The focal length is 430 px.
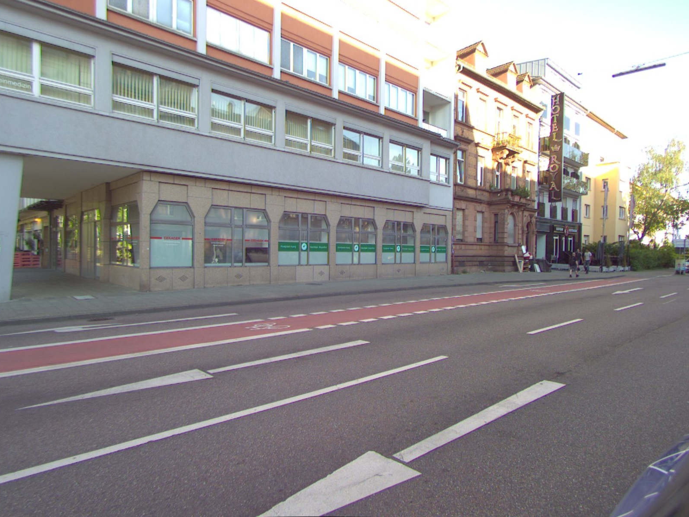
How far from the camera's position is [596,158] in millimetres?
46838

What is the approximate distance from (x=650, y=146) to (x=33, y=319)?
5649 centimetres

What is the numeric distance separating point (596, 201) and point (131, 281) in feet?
156

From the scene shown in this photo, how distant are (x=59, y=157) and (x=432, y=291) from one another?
13765 mm

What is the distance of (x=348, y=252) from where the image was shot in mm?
21191

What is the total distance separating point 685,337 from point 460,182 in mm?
20746

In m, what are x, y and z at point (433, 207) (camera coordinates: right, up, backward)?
(5.29, 2.94, -26.00)

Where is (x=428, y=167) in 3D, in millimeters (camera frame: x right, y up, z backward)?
(4809, 5021, -24906)

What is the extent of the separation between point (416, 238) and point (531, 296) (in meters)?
9.98

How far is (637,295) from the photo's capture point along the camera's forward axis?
16572mm

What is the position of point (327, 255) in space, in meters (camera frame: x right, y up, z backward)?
(-0.80, 0.14, -20.23)

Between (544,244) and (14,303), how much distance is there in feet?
126

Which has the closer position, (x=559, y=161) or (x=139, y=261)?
(x=139, y=261)

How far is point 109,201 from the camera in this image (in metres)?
16.7

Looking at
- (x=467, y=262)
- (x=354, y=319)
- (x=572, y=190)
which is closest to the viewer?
(x=354, y=319)

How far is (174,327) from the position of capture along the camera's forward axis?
883 centimetres

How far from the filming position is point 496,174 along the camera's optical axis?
3154cm

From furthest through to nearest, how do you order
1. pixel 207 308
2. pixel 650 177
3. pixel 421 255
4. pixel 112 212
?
pixel 650 177, pixel 421 255, pixel 112 212, pixel 207 308

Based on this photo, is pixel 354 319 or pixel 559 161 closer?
pixel 354 319

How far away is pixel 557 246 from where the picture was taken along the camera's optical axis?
40.2 metres

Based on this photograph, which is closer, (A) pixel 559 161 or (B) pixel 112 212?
(B) pixel 112 212

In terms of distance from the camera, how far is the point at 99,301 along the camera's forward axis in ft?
38.4

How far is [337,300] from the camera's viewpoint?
1394cm
